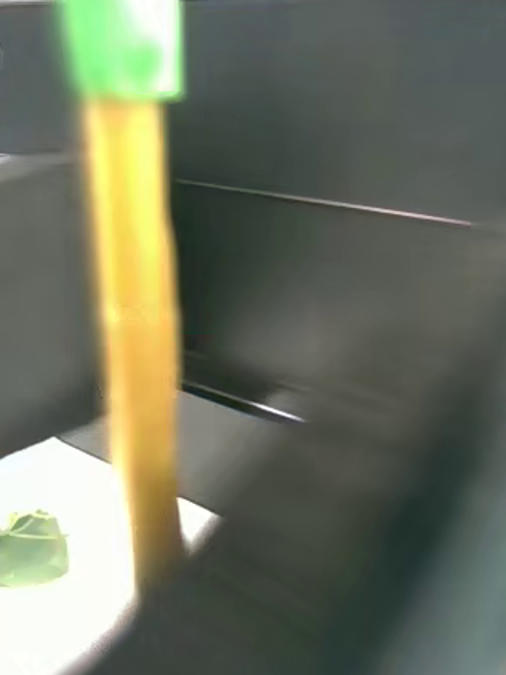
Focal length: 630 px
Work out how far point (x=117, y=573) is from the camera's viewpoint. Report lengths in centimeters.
41.5
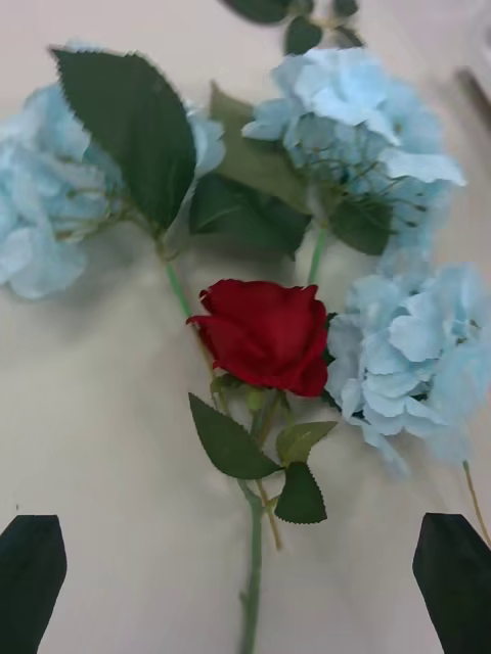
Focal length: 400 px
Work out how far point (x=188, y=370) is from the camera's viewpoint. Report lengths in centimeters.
26.7
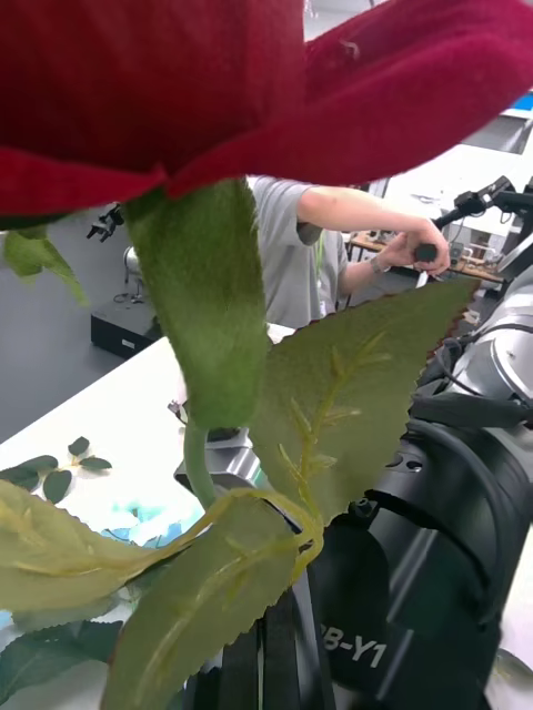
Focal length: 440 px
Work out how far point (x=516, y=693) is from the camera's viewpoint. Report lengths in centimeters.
40.7
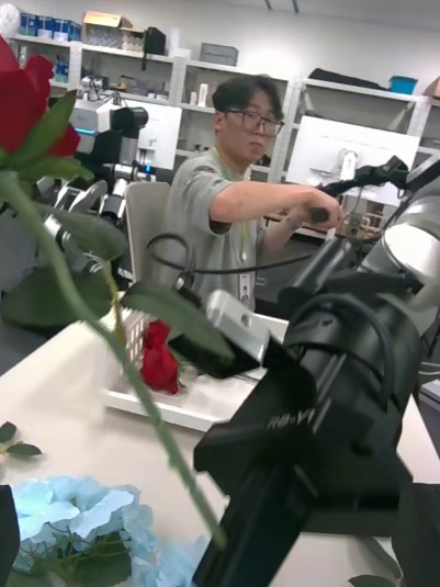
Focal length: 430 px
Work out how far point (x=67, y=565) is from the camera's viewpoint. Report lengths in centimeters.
42.3
